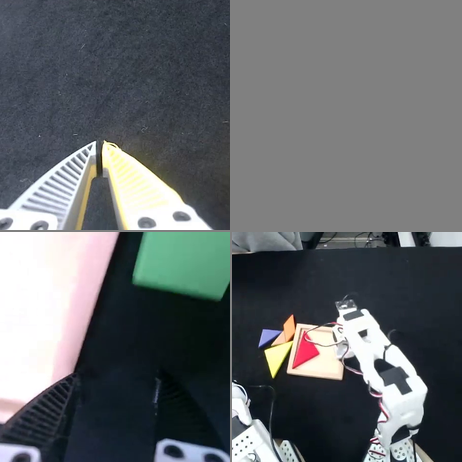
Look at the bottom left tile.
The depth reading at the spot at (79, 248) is 3.8 inches.
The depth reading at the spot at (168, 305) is 4.5 inches.
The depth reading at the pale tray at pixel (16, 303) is 4.3 inches.
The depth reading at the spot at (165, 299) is 4.4 inches.
